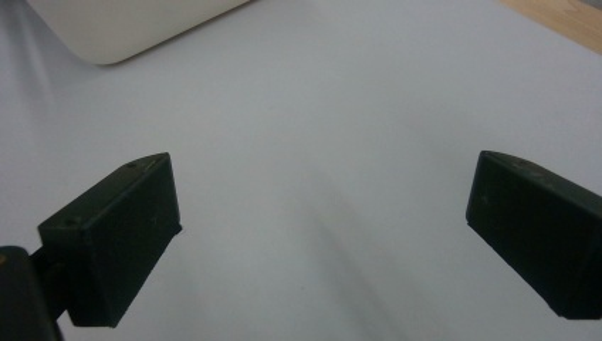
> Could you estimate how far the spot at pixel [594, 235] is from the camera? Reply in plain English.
It's about 2.4 inches away.
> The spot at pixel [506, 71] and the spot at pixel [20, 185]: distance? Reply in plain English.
~15.1 inches
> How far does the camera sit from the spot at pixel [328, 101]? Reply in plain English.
About 9.7 inches.
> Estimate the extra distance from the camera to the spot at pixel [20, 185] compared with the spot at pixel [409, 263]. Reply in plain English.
Around 1.8 inches, I think.
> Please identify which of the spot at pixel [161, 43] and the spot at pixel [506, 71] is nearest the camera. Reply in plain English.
The spot at pixel [506, 71] is nearer.
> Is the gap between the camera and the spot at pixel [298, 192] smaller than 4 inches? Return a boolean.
false
